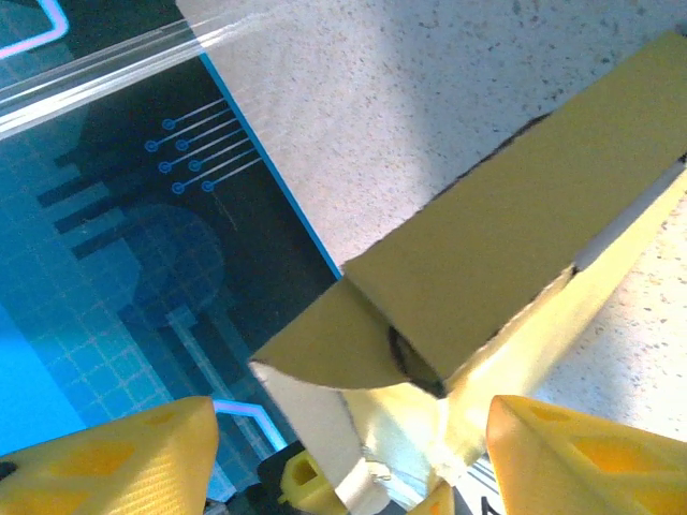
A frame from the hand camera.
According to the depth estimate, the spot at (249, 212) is 66.2 centimeters from the camera.
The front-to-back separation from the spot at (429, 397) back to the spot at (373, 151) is 25.6 centimeters.
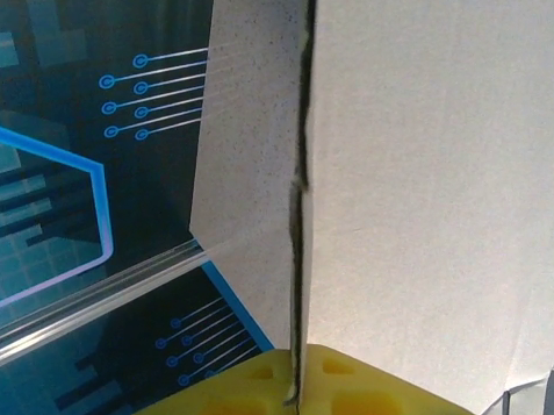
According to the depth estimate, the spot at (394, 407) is 6.9 centimeters from the camera.
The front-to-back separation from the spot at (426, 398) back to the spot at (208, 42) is 47.3 centimeters.
